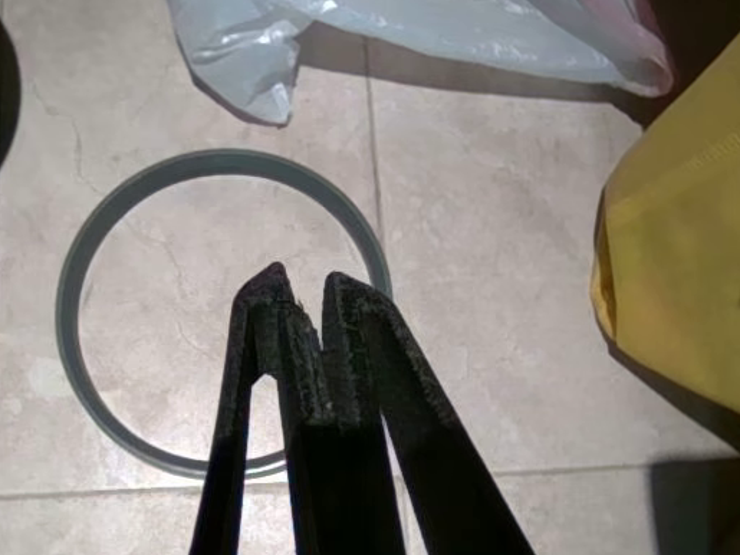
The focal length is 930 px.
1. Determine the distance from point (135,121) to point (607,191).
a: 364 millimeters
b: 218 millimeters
a
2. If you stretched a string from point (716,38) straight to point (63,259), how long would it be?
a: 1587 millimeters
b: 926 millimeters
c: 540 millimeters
c
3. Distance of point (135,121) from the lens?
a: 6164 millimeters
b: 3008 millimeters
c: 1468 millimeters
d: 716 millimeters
d
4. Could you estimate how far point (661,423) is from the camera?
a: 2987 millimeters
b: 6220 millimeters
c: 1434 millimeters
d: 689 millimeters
d
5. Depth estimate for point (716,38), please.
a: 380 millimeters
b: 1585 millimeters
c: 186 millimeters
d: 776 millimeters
d
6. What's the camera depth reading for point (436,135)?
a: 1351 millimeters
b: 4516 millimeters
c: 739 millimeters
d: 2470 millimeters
c
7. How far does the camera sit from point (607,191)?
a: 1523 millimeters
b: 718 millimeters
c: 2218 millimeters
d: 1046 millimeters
b
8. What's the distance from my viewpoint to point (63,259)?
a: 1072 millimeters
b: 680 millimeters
b
